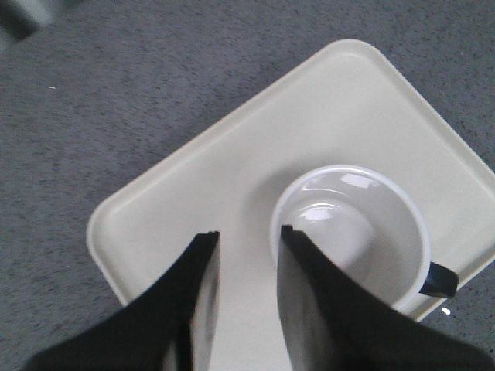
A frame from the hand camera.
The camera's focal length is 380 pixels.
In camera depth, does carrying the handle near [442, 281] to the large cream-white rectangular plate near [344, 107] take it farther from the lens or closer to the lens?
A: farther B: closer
A: farther

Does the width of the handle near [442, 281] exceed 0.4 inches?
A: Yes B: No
A: Yes

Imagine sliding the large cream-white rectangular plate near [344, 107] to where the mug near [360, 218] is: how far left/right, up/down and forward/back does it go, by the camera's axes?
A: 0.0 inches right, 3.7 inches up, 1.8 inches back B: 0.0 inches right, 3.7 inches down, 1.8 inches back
B: 0.0 inches right, 3.7 inches down, 1.8 inches back

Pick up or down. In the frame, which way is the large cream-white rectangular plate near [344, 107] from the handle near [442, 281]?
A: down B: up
B: up

